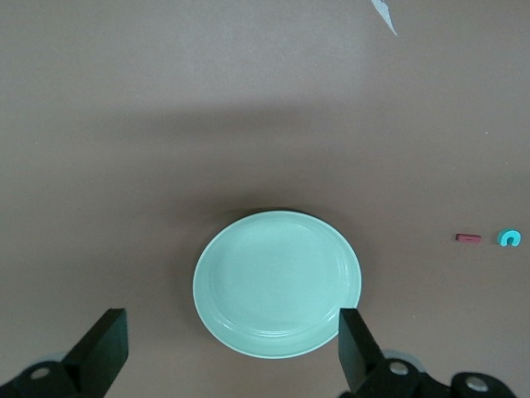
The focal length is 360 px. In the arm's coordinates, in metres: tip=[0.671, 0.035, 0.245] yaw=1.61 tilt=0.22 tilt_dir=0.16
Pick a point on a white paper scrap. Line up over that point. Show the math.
White paper scrap: at (378, 0)
Spot straight below the gripper: (240, 168)
Offset right in the image ≈ 0.145 m
Offset up in the image ≈ 0.170 m
Image right, in the arm's axes = (cos(yaw), sin(yaw)) = (cos(1.61), sin(1.61)) = (-0.039, 0.999)
Image up, in the arm's axes = (-sin(yaw), cos(yaw)) = (-0.999, -0.039)
Move = offset right × image right + offset up × image up = 0.145 × (-0.039, 0.999) + 0.170 × (-0.999, -0.039) = (-0.175, 0.138) m
New position = tip + move = (0.671, 0.035) + (-0.175, 0.138) = (0.496, 0.173) m
Length of the move = √((-0.175)² + 0.138²) = 0.223 m
Lined up before the move (within 0.02 m)? 0.223 ≥ 0.02, so no
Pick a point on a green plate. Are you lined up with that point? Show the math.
Green plate: at (277, 274)
Spot straight below the gripper: (240, 168)
Offset right in the image ≈ 0.041 m
Offset up in the image ≈ -0.132 m
Image right, in the arm's axes = (cos(yaw), sin(yaw)) = (cos(1.61), sin(1.61)) = (-0.039, 0.999)
Image up, in the arm's axes = (-sin(yaw), cos(yaw)) = (-0.999, -0.039)
Move = offset right × image right + offset up × image up = 0.041 × (-0.039, 0.999) + (-0.132) × (-0.999, -0.039) = (0.130, 0.046) m
New position = tip + move = (0.671, 0.035) + (0.130, 0.046) = (0.801, 0.081) m
Length of the move = √(0.130² + 0.046²) = 0.138 m
Lined up (within 0.02 m)? 0.138 ≥ 0.02, so no
